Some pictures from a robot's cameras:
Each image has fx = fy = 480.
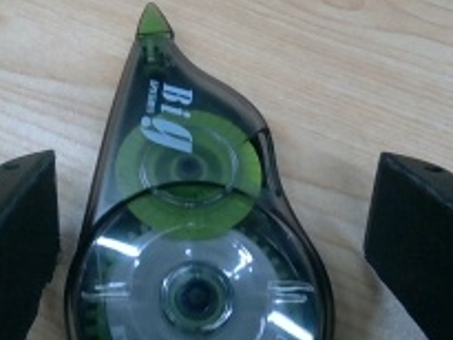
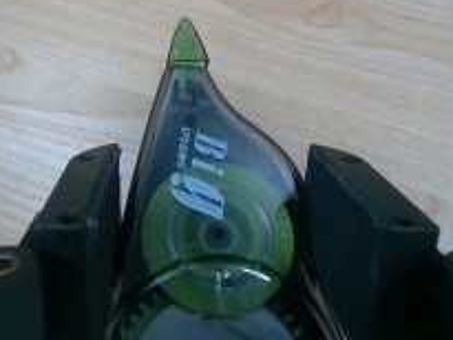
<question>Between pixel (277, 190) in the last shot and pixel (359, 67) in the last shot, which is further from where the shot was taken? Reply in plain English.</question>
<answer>Comparing pixel (359, 67) in the last shot with pixel (277, 190) in the last shot, the object at greater depth is pixel (359, 67) in the last shot.</answer>
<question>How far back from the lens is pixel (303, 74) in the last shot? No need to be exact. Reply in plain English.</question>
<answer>From the look of it, pixel (303, 74) in the last shot is 156 mm from the camera.</answer>
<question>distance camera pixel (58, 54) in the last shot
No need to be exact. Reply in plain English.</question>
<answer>The range from the camera to pixel (58, 54) in the last shot is 153 mm.</answer>
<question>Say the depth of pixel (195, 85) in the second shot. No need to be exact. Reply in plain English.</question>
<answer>Pixel (195, 85) in the second shot has a depth from the camera of 98 mm.</answer>
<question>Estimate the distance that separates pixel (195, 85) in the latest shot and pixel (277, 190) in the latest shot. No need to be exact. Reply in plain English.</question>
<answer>Going straight from pixel (195, 85) in the latest shot to pixel (277, 190) in the latest shot covers 28 mm.</answer>
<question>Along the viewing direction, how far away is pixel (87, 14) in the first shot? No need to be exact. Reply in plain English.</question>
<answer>Along the camera's viewing axis, pixel (87, 14) in the first shot is 136 mm out.</answer>
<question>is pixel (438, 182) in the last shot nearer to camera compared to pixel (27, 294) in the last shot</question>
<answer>No</answer>
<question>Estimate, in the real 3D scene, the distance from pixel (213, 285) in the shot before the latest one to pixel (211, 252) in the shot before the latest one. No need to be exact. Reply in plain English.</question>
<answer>The 3D distance between pixel (213, 285) in the shot before the latest one and pixel (211, 252) in the shot before the latest one comes to 6 mm.</answer>
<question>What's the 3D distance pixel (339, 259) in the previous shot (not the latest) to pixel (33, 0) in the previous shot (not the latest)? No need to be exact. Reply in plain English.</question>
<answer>The real-world distance between pixel (339, 259) in the previous shot (not the latest) and pixel (33, 0) in the previous shot (not the latest) is approximately 111 mm.</answer>
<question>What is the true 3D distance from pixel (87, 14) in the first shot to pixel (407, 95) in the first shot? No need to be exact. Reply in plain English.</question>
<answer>The direct distance between pixel (87, 14) in the first shot and pixel (407, 95) in the first shot works out to 93 mm.</answer>
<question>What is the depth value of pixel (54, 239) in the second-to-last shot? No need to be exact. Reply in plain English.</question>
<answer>The z-distance from the camera to pixel (54, 239) in the second-to-last shot is 89 mm.</answer>
